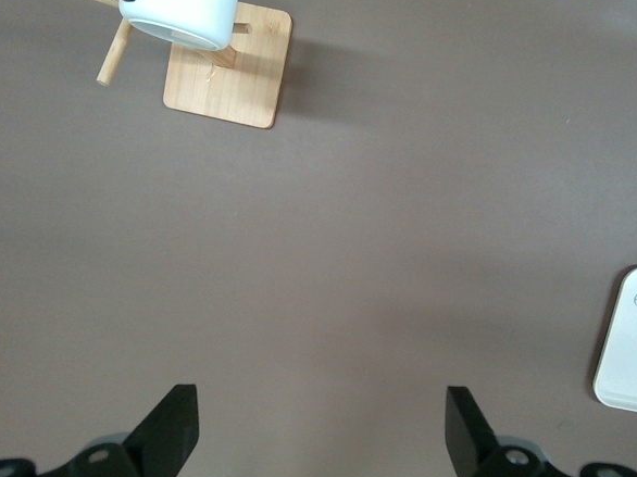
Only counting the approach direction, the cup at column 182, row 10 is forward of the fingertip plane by 17.7 centimeters.
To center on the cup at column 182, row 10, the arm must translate left.
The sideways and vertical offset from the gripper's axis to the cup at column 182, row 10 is 11.7 centimeters left and 23.2 centimeters up.
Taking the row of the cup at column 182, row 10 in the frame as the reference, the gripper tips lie below it.
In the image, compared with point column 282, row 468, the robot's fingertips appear higher.
